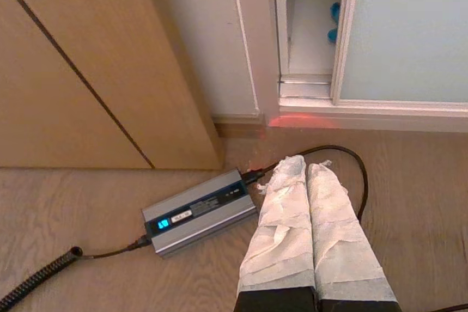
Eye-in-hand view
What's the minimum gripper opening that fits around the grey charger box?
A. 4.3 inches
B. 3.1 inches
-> A
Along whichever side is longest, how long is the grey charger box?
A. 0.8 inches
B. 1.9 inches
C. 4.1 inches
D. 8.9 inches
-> D
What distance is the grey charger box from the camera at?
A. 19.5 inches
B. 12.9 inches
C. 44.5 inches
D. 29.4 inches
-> D
